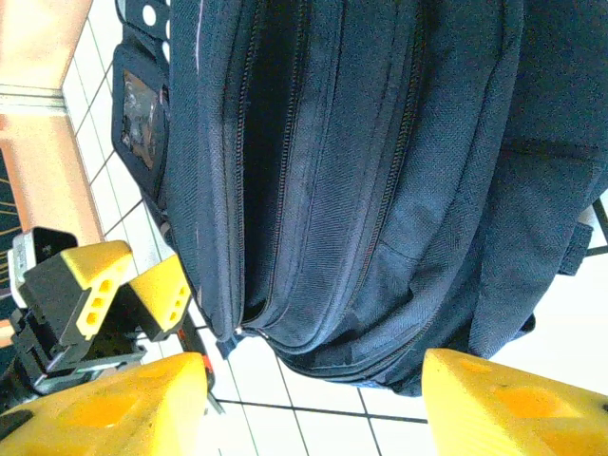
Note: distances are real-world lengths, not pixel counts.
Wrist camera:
What's the distance between pixel [481, 329] and pixel [523, 245]? A rough figure will do. Tell me briefly.
2 inches
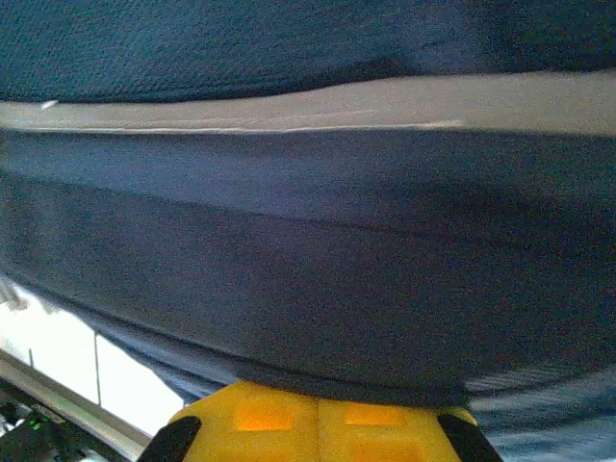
What's the distance between pixel [150, 423] and pixel [311, 353]? A rough figure will do. Tell me briefly.
12 inches
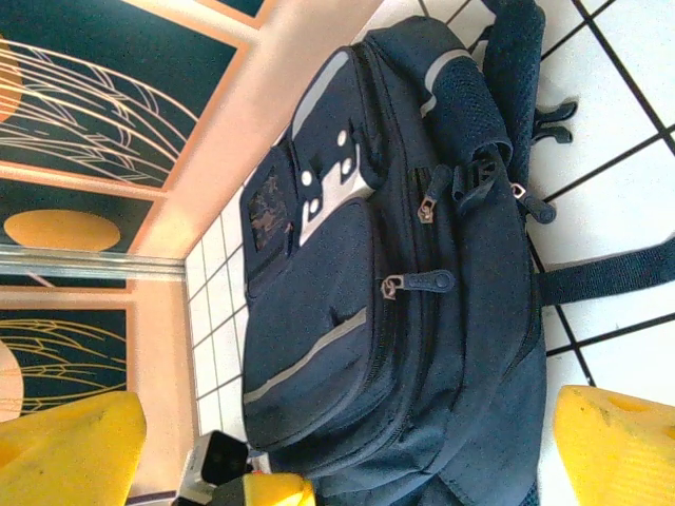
What's the distance between pixel [476, 331] and pixel [592, 275]? A rough figure will do. Tell me briefly.
4 inches
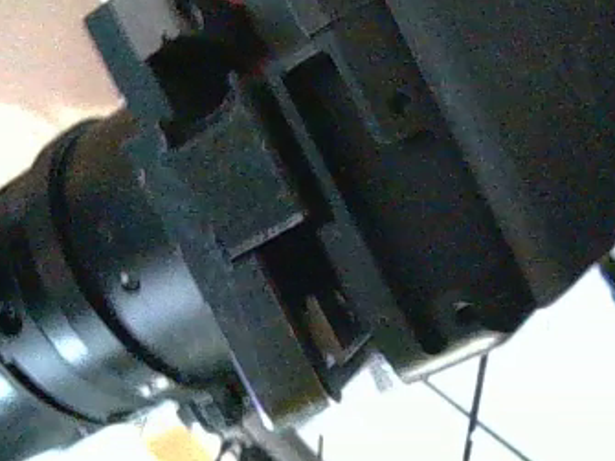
What's the distance between pixel [158, 6] and pixel [52, 254]? A rough figure will do. Tell me briefly.
2 inches
